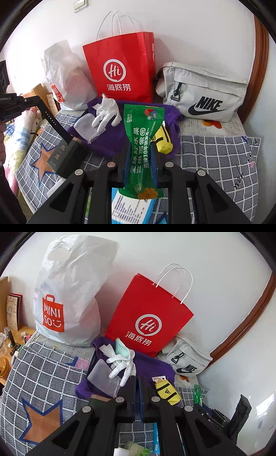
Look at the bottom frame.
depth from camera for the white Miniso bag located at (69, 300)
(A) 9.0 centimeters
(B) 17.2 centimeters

B

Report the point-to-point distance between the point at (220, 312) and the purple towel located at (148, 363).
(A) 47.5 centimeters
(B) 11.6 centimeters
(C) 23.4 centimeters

A

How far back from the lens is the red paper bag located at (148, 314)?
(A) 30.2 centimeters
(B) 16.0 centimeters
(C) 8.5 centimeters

A

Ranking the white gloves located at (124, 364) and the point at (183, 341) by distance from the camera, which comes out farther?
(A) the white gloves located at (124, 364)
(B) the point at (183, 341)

B

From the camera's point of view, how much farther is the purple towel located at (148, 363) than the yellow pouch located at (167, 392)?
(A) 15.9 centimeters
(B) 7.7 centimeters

B

